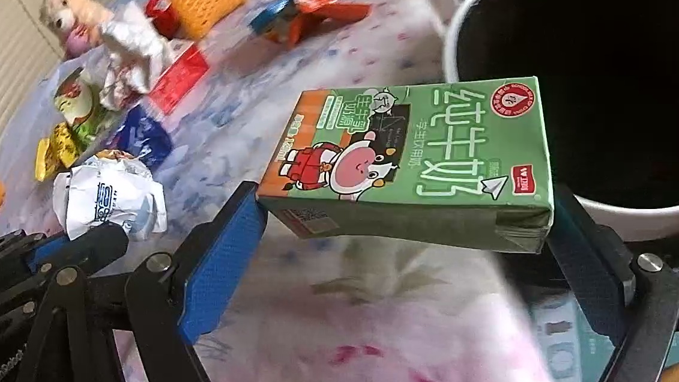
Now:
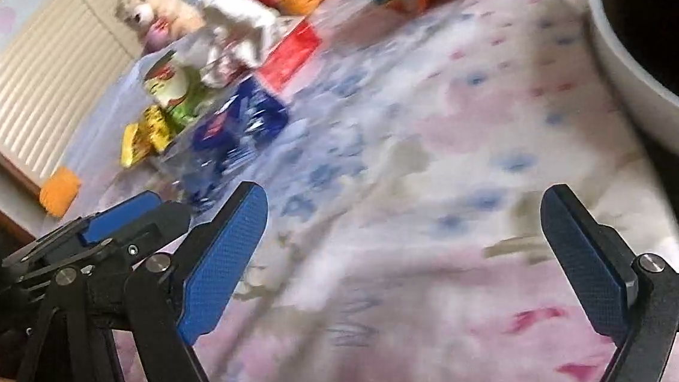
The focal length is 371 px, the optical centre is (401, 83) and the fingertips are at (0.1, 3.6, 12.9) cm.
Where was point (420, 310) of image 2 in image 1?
[262, 334]
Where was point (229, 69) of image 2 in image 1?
[122, 94]
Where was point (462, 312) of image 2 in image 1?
[295, 340]
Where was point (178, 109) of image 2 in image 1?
[83, 127]
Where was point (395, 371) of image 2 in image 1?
out of view
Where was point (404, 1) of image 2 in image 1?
[279, 33]
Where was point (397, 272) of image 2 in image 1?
[244, 299]
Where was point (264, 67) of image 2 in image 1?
[153, 93]
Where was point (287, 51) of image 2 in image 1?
[176, 76]
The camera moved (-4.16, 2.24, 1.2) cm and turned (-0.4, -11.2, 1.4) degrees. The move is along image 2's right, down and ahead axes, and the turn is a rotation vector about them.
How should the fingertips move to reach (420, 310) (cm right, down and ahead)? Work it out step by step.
Same point in image 1: (262, 334)
Lens distortion: too large to triangulate
Depth ≈ 13.1 cm
Right of the camera ≈ 0.8 cm
Down from the camera ≈ 9.3 cm
Offset = (right, down, depth) - fingertips = (0.8, 9.3, 13.1) - (0.1, 3.6, 12.9) = (0.7, 5.7, 0.2) cm
Between the fingers? no
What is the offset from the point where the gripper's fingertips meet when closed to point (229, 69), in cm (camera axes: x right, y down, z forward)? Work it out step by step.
Same point in image 1: (122, 94)
Lens distortion: too large to triangulate
Depth ≈ 26.7 cm
Right of the camera ≈ -13.4 cm
Down from the camera ≈ -1.1 cm
Offset = (right, down, depth) - fingertips = (-13.4, -1.1, 26.7) - (0.1, 3.6, 12.9) = (-13.5, -4.7, 13.8) cm
Between the fingers? no
